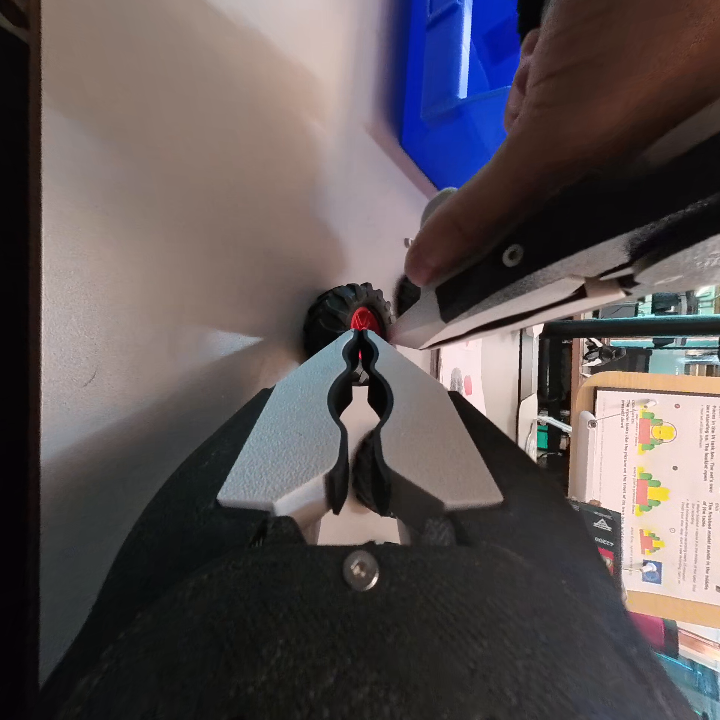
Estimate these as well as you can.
### is the point at <610, 357> behind the poster board at <654, 487> depth-wise
yes

### I'd like to know which is nearer the camera: the point at <585, 54> or the point at <670, 446>.
the point at <585, 54>

### Depth of the point at <533, 496> from the viewer?
6.5 cm

### Between the point at <103, 113> and the point at <701, 255>, which is nearer the lens?
the point at <701, 255>

### please estimate depth for the point at <252, 364>
13.8 cm

